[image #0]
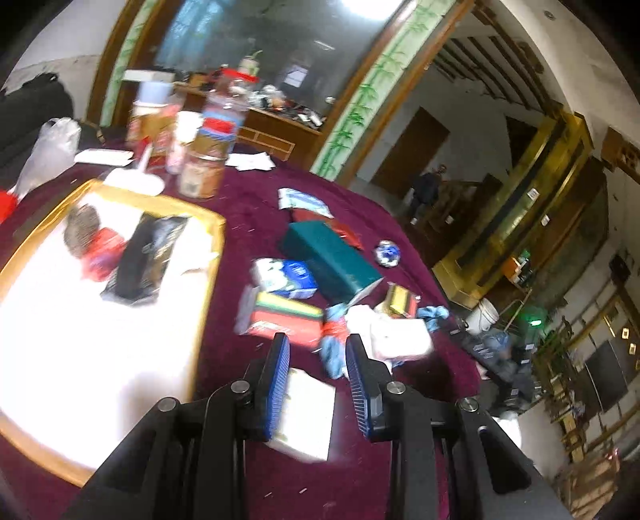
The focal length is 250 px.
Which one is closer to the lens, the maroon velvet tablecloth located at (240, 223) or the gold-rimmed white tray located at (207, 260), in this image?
the gold-rimmed white tray

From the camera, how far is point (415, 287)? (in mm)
approx. 544 millimetres

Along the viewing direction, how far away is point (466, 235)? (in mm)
approx. 2076 millimetres

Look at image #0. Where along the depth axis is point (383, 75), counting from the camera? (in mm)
approx. 1026 millimetres

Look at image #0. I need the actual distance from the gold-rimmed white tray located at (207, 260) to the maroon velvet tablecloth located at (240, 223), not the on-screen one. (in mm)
approx. 162 millimetres

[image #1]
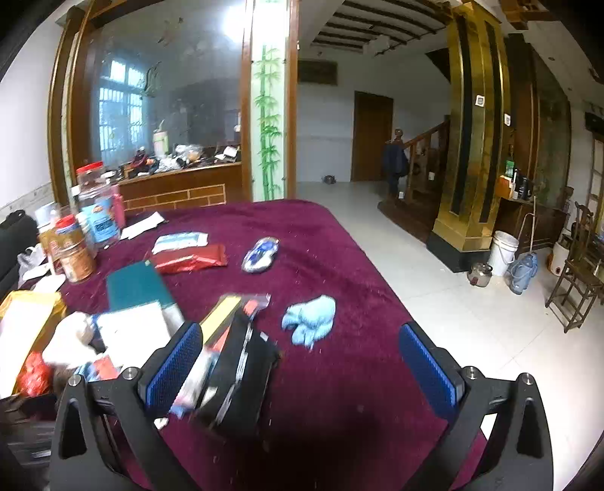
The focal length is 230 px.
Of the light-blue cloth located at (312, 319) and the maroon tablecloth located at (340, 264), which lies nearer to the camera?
the light-blue cloth

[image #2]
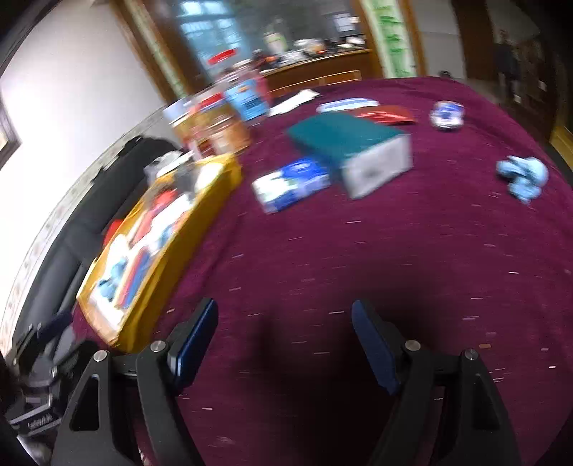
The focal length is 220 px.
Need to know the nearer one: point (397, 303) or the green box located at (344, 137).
point (397, 303)

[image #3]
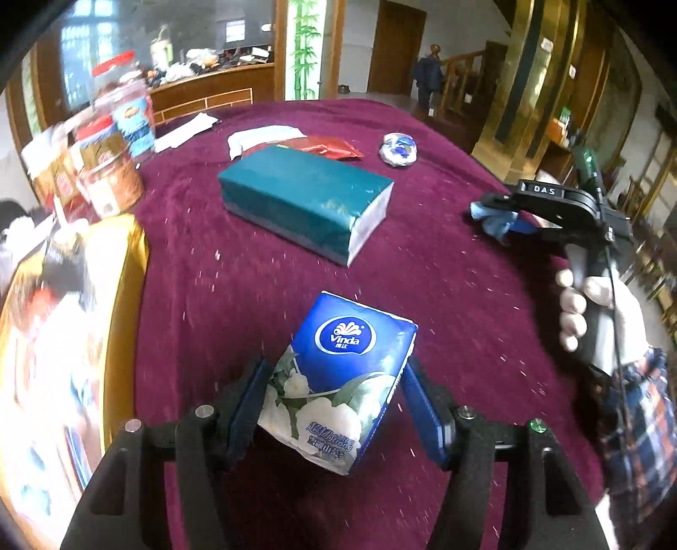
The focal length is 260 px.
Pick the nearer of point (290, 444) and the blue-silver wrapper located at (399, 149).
point (290, 444)

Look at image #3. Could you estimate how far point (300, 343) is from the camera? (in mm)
approx. 117 millimetres

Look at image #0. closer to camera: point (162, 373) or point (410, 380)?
point (162, 373)

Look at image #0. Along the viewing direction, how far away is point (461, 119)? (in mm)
approx. 3650 millimetres

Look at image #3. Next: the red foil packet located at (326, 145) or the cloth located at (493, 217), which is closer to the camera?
the cloth

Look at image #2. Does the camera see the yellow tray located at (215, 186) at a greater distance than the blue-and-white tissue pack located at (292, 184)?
yep

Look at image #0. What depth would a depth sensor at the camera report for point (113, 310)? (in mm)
approx. 175 millimetres

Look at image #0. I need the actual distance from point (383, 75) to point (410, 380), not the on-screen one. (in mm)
approx. 1515 millimetres

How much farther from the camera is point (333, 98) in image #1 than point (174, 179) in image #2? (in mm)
3525 millimetres

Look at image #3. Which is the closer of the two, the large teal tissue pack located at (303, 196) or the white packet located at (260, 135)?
the large teal tissue pack

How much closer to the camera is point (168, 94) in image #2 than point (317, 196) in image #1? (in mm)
2351 millimetres

